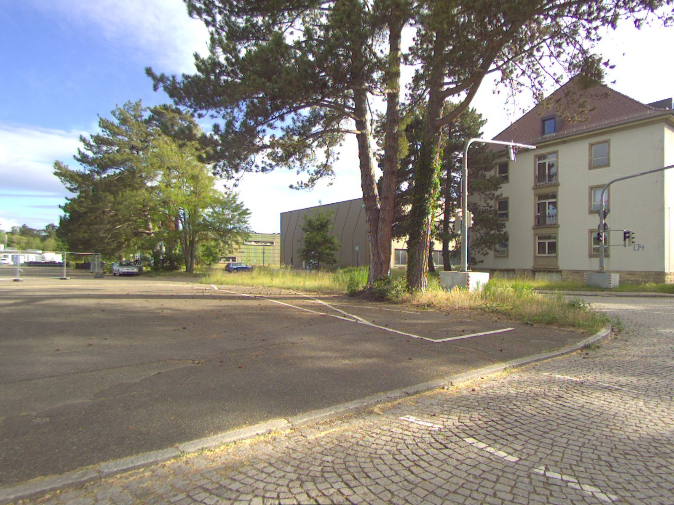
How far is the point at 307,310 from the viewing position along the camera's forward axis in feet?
34.8

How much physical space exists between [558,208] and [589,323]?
103 feet

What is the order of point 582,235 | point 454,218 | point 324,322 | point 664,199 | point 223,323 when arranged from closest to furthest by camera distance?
point 223,323, point 324,322, point 454,218, point 664,199, point 582,235

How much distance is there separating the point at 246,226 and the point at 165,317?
33375 millimetres

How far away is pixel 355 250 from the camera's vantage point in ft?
157

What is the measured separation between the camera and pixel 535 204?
39.2 metres

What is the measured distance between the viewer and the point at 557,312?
9.96m

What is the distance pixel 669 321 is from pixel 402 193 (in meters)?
29.5

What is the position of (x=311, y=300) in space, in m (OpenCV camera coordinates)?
(-0.80, 1.42, 12.75)

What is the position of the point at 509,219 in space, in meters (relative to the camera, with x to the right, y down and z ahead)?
(16.45, -3.05, 40.79)

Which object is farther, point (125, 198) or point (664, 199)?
point (125, 198)

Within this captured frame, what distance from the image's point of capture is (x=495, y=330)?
29.1 ft

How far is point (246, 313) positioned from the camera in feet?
32.0

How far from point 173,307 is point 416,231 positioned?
335 inches

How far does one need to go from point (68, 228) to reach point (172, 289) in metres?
36.8

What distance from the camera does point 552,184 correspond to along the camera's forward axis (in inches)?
1484

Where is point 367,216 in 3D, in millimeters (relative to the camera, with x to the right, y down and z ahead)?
(1077, -1238, 14983)

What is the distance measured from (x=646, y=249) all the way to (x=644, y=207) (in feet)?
9.90

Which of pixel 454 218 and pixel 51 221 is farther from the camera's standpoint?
pixel 51 221

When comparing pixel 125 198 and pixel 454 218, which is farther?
pixel 125 198

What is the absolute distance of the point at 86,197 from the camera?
126ft

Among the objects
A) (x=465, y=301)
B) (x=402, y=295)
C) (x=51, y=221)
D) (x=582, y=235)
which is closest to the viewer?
(x=465, y=301)

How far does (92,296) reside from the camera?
11550 mm
